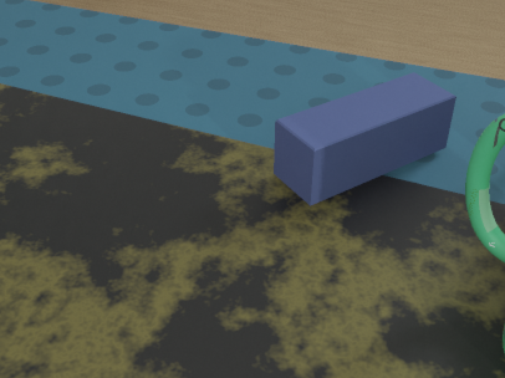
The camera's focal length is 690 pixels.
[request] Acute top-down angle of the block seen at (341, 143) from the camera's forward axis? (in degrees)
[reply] 56
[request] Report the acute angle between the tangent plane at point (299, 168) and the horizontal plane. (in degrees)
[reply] 90
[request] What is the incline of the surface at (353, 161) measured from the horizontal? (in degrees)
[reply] 90
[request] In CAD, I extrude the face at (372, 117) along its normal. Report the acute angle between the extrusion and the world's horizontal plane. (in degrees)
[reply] 90
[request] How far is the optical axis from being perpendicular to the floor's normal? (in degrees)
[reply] 38
